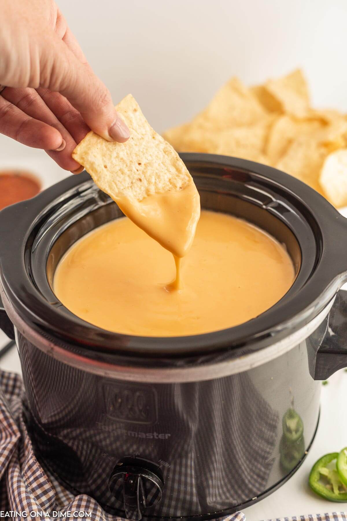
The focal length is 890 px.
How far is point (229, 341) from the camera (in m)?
0.370
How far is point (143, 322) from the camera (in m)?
0.428
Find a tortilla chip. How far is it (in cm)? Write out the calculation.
Position in the image: (132, 159)
Opposite edges: (80, 142), (190, 179)
Apparent span = sqrt((190 - 80)^2 + (179 - 142)^2) = 116 px
Physical span: about 5.8 cm
Depth = focal length * physical span / apparent span = 890 * 5.8 / 116 = 44.5 cm
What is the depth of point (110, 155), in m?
0.436
